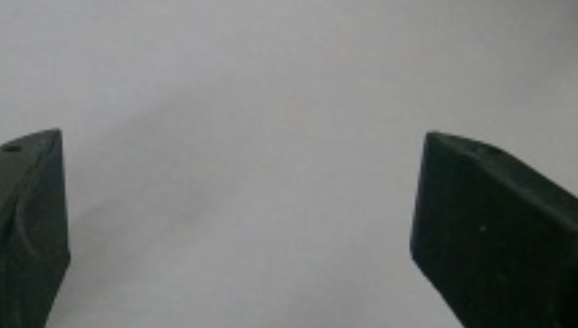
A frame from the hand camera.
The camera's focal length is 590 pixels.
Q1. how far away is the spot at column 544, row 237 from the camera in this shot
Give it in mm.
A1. 83

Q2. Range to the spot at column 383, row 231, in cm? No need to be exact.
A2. 18

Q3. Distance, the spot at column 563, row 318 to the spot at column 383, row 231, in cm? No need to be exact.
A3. 10

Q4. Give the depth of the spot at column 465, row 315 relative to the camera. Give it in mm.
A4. 100

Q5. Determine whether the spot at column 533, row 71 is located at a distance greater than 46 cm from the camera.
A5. No.

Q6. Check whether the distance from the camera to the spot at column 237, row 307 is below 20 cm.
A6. Yes.

